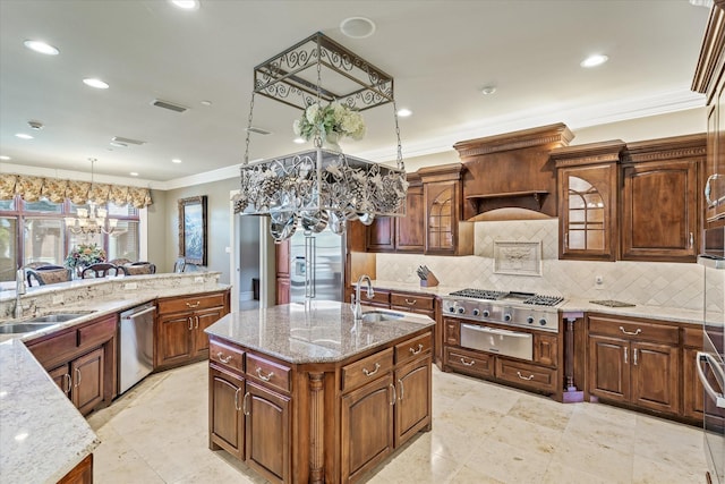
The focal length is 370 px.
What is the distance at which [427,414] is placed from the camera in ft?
9.11

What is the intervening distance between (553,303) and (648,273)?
3.06 feet

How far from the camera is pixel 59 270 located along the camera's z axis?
483cm

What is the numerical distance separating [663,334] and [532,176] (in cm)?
182

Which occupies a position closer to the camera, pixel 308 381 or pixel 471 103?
pixel 308 381

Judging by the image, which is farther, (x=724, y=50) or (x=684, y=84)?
(x=684, y=84)

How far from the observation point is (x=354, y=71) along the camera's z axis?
292 cm

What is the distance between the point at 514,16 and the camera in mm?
2205

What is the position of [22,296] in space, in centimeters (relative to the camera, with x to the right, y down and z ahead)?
(-271, 43, 291)

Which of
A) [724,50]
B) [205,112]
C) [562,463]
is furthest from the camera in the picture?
[205,112]

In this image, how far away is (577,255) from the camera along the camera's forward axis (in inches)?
140

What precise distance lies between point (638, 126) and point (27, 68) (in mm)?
5325

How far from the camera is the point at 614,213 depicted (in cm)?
336

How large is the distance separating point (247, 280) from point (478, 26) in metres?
6.65

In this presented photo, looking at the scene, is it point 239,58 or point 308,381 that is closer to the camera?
point 308,381

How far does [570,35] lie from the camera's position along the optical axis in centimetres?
242

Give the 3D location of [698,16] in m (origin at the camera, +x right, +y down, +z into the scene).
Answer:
(2.02, -1.36, 2.20)

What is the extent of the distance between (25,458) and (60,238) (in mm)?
7887

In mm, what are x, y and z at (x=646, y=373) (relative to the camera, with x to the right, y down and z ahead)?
(2377, 1101, 3061)

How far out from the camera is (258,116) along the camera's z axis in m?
4.03

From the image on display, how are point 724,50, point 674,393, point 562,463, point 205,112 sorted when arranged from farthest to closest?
1. point 205,112
2. point 674,393
3. point 562,463
4. point 724,50

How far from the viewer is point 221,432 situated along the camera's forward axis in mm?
2439

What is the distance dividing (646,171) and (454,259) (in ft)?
7.18
